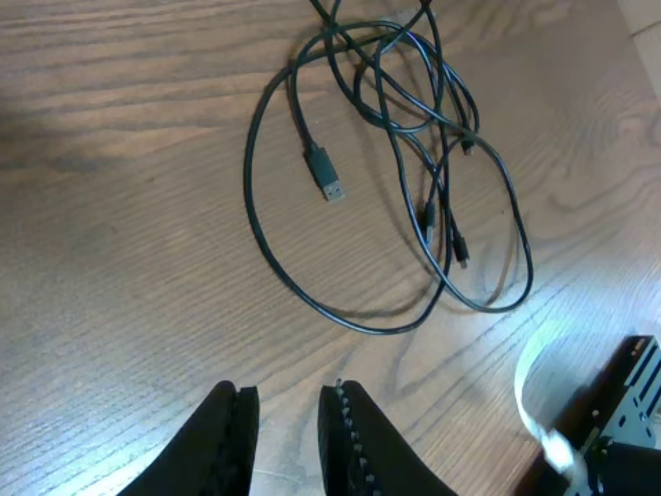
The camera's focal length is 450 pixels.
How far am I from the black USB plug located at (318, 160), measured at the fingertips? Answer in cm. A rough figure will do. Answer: 26
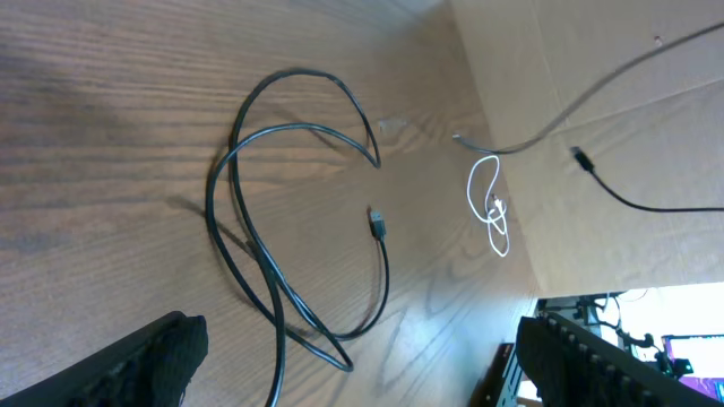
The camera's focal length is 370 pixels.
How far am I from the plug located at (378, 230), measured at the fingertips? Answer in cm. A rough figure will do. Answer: 33
